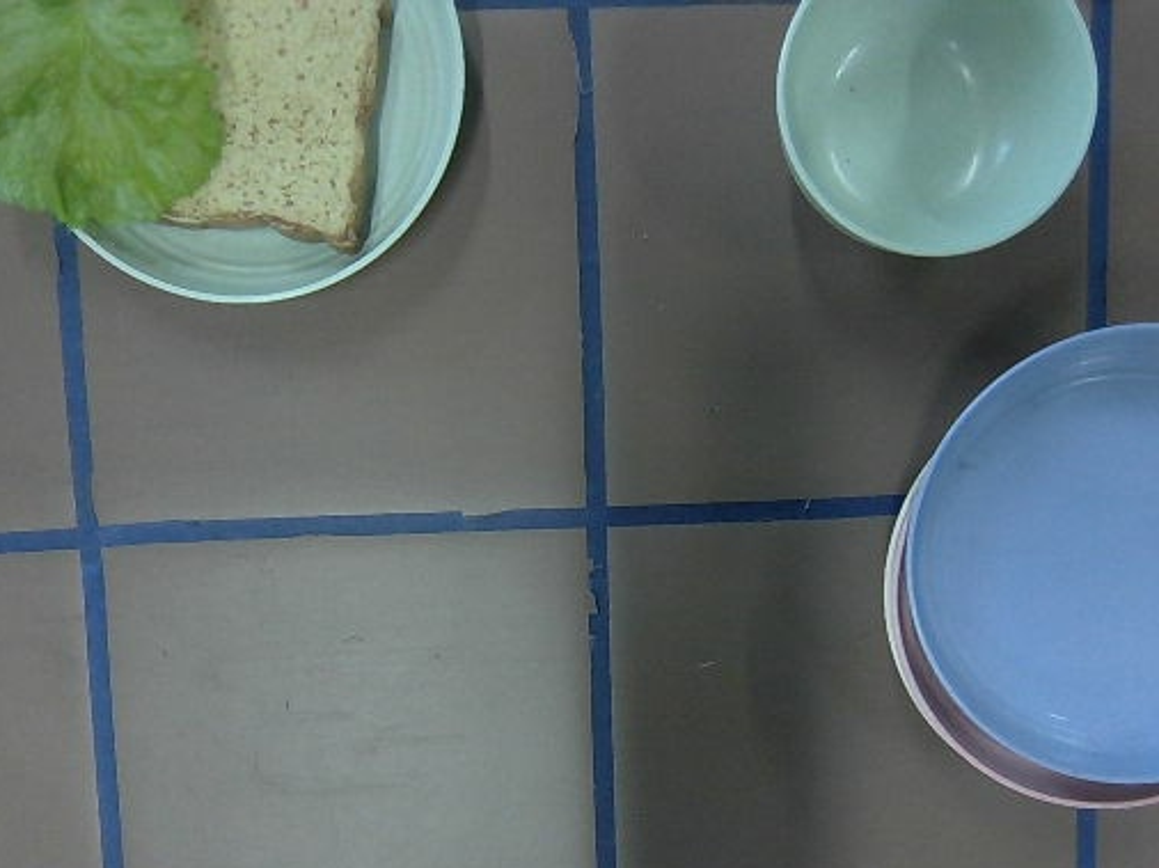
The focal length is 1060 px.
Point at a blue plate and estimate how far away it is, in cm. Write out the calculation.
Position in the image: (1107, 555)
Edges: (1106, 328), (1106, 779)
Span in pixels = 779 - 328 = 451 px
Actual span ≈ 20.8 cm
Distance from the camera = focal length * actual span / span in pixels = 1060 * 20.8 / 451 = 48.9 cm
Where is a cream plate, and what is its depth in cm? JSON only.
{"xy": [211, 264], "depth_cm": 48.0}
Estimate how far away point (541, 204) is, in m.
0.495
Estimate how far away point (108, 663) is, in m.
0.509
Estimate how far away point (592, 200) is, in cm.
49.5
